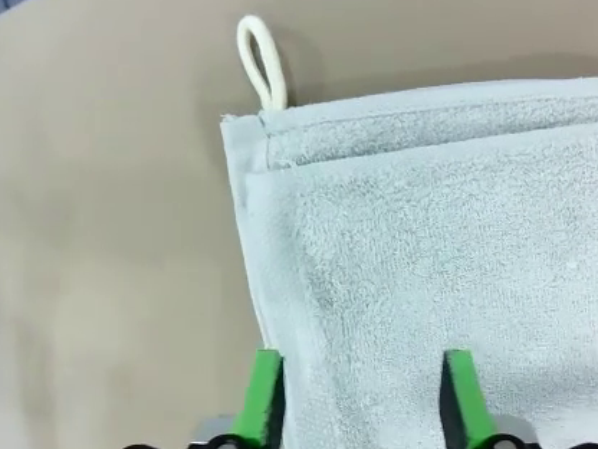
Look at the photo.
- is point (421, 298) behind point (78, 318) depth-wise
- nope
- In this picture, how far from the camera is point (189, 138)? Use centimeters. A rough figure will do.
- 21 cm
- is point (339, 19) closer than 9.2 cm to the camera
- nope
- How far does point (235, 274) lie from the point of view of this shot? Use centimeters. A rough figure will do.
- 22 cm
